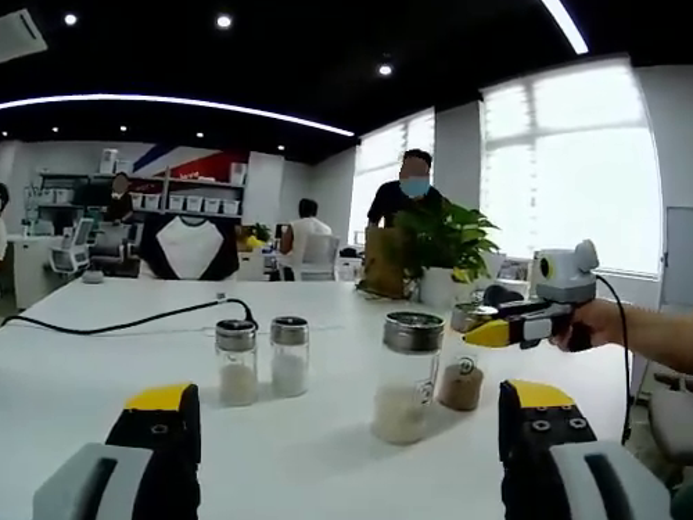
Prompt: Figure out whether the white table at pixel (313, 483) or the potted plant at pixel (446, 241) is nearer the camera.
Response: the white table

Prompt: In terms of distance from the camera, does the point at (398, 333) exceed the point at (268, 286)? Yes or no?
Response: no

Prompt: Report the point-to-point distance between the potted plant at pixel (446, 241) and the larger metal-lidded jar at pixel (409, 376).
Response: 0.726 m

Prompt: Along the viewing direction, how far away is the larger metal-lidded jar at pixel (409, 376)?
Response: 0.229 m

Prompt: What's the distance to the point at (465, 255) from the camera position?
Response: 0.903 m

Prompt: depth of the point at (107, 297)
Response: 0.568 m

